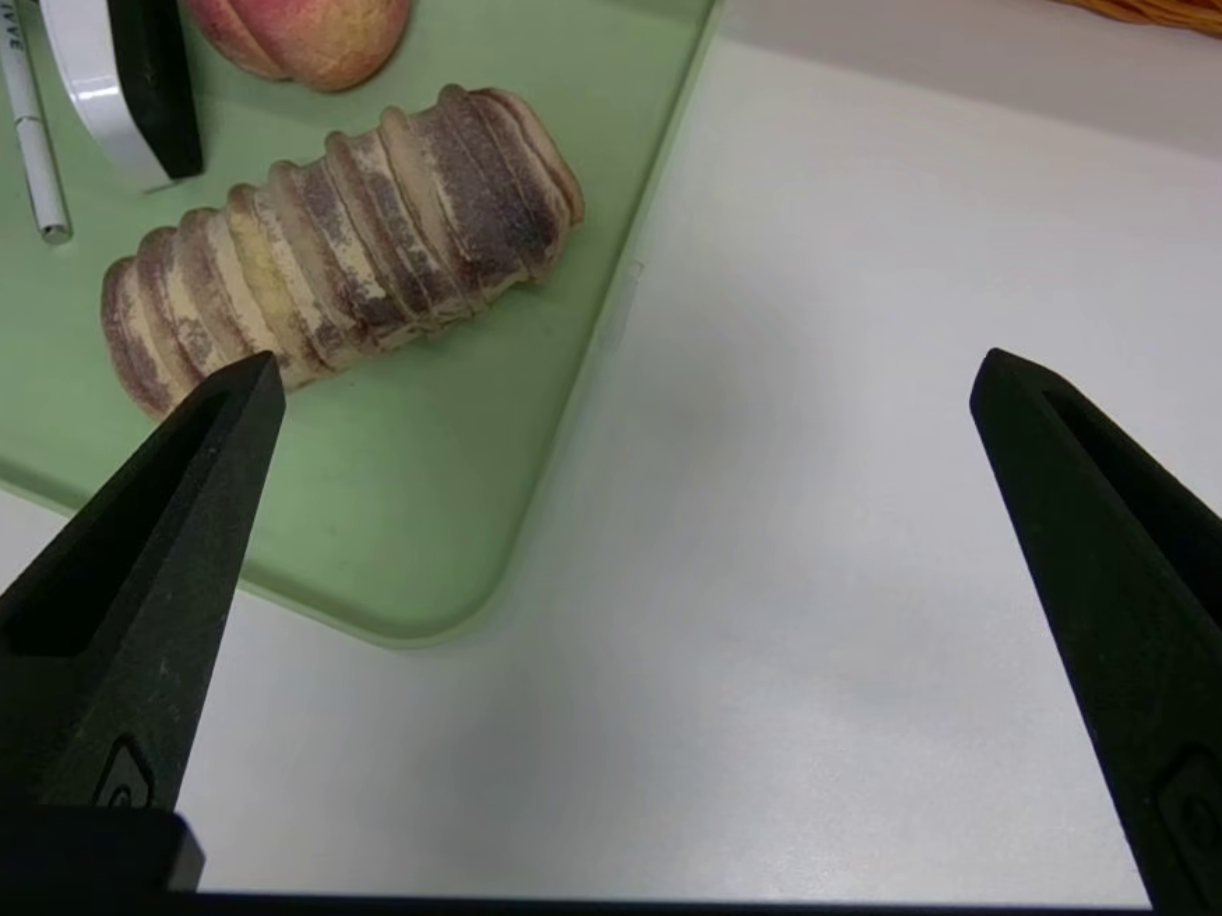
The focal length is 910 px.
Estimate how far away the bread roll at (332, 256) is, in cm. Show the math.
True size ≈ 15.1 cm
Opposite edges: (105, 356), (564, 156)
Size in pixels = √((564 − 105)² + (356 − 156)²) = 501 px
Distance from the camera = focal length × true size ÷ size in pixels = 910 × 15.1 ÷ 501 = 27.4 cm
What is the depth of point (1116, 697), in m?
0.080
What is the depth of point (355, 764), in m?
0.277
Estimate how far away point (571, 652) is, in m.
0.275
